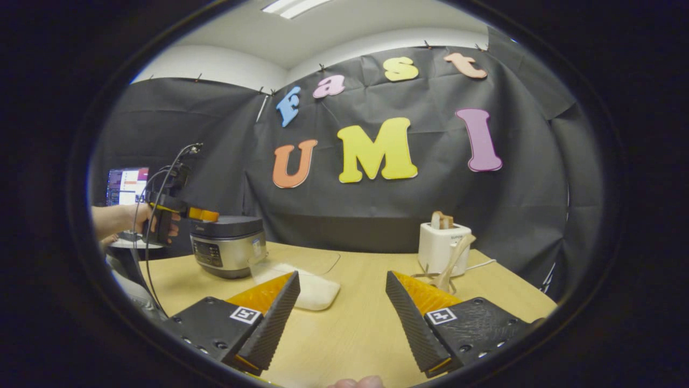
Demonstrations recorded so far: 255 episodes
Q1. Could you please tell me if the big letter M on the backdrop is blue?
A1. No, it's yellow.

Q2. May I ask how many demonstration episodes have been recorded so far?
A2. 255 episodes

Q3. Estimate depth: the wooden table at (x=355, y=334). Use a full sentence.
A3. Seen from the camera, the wooden table at (x=355, y=334) lies at a depth of 25 cm.

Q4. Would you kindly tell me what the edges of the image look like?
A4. Dark, with a rounded fisheye border.

Q5. What's the range from the camera to the spot at pixel (x=245, y=213)? Use a full sentence.
A5. The estimated depth of the spot at pixel (x=245, y=213) from the camera is 123 cm.

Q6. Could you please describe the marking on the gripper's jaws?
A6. Each jaw carries a small square black-and-white marker.

Q7. Depth of the white toaster at (x=444, y=245) from the viewer? Use a full sentence.
A7. In this image, the depth of the white toaster at (x=444, y=245) is roughly 44 cm.

